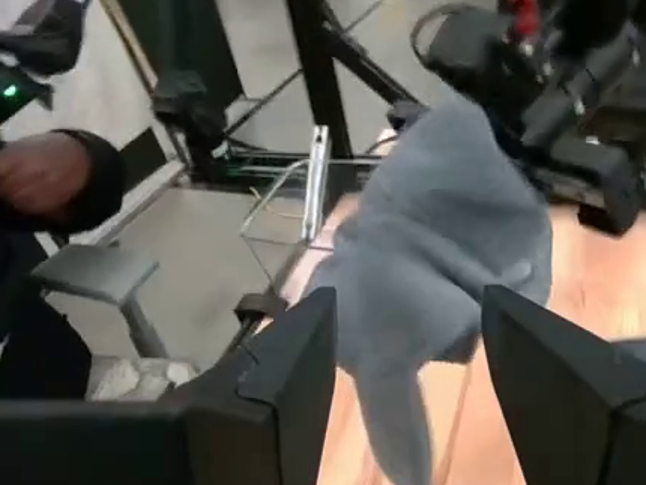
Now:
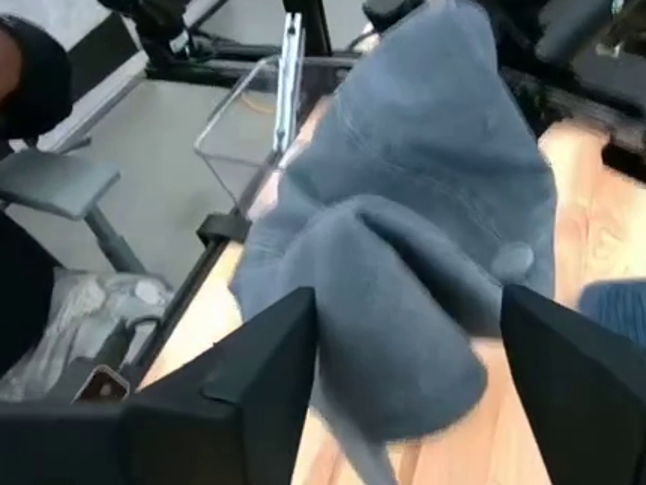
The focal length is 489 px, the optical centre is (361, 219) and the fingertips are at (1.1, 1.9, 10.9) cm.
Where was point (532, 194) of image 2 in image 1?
[531, 228]
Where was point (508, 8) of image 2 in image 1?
[499, 111]
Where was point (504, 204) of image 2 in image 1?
[509, 237]
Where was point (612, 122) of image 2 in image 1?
[580, 190]
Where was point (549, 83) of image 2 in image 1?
[533, 164]
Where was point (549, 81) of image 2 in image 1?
[533, 163]
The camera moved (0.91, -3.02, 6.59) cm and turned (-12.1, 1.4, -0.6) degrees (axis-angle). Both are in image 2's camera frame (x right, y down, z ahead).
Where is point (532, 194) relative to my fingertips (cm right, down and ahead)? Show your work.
In image 1: (531, 228)
Lens distortion: small
Without the rotation = (531, 228) rotated by (12.1, -1.4, 0.6) degrees = (521, 126)
Disparity in y = 126 - 194 = -68 px
Pixels from centre = 126 - 219 = -93 px
Depth = (focal length * move down - pixels from centre * move ahead) / disparity = (489 * (-3.02) - (-93) * 6.59) / (-68) = (-1476.78 - (-612.87)) / (-68) = -863.91 / (-68) = 12.7 cm
Right of the camera = (x - centre x) * depth / focal length = (532 - 361) * 12.7 / 489 = 4.4 cm
Down from the camera = (y - centre y) * depth / focal length = (194 - 219) * 12.7 / 489 = -0.6 cm
Offset = (right, down, depth) - fingertips = (4.4, -0.6, 12.7) - (1.1, 1.9, 10.9) = (3.3, -2.5, 1.8) cm
Would the fingertips close on that exact spot? no
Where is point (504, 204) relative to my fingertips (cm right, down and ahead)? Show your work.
In image 1: (509, 237)
Lens distortion: small
Without the rotation = (509, 237) rotated by (12.1, -1.4, 0.6) degrees = (498, 135)
Disparity in y = 135 - 204 = -69 px
Pixels from centre = 135 - 219 = -84 px
Depth = (focal length * move down - pixels from centre * move ahead) / disparity = (489 * (-3.02) - (-84) * 6.59) / (-69) = (-1476.78 - (-553.56)) / (-69) = -923.22 / (-69) = 13.4 cm
Right of the camera = (x - centre x) * depth / focal length = (504 - 361) * 13.4 / 489 = 3.9 cm
Down from the camera = (y - centre y) * depth / focal length = (204 - 219) * 13.4 / 489 = -0.4 cm
Offset = (right, down, depth) - fingertips = (3.9, -0.4, 13.4) - (1.1, 1.9, 10.9) = (2.8, -2.3, 2.5) cm
Would the fingertips close on that exact spot? no
